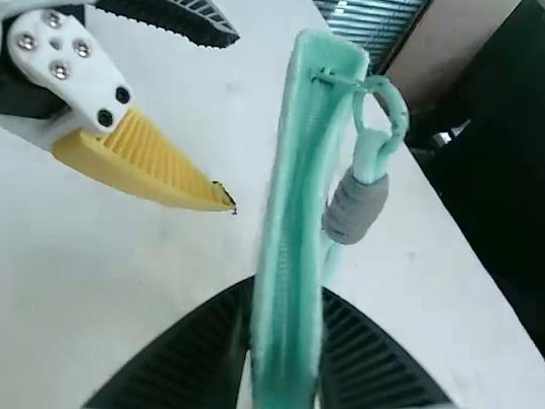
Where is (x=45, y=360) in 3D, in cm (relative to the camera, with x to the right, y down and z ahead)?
(-12.9, 8.9, 26.8)

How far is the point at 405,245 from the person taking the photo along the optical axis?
43.8 cm

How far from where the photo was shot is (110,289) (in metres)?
0.304

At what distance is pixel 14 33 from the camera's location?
5.13 inches

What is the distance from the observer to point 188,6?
175 millimetres

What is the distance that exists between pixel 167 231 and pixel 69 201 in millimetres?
67

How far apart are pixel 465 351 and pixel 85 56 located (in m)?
0.401

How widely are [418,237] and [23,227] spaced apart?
339 millimetres

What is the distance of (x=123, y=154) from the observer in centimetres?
15.5

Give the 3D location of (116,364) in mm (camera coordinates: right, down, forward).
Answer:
(-94, 97, 283)

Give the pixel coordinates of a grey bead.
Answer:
(357,209)

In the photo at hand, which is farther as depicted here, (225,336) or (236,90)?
(236,90)

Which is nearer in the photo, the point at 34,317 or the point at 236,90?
the point at 34,317

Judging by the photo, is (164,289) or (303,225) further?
(164,289)

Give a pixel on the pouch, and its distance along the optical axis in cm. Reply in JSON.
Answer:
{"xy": [299, 142], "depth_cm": 12.9}

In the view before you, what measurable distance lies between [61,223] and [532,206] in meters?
0.587

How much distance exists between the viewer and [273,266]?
0.385 feet

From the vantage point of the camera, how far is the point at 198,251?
1.123ft

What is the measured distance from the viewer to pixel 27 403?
0.255m
